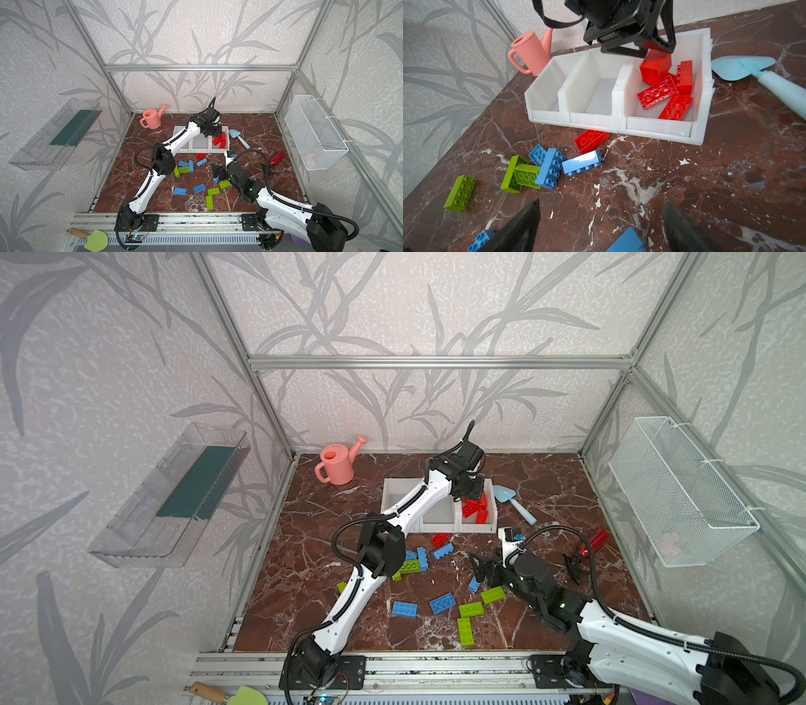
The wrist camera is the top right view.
[INFO] jaws-to-red lego @ <656, 65> translation (centimetres): right: 10, up: 7 and forward: 20
[INFO] sideways and up-down fingertip shift to the blue lego @ <627, 242> (centimetres): right: 3 and down: 9
[INFO] fingertips to the white containers @ <590, 121> along approach axis (centimetres): 19
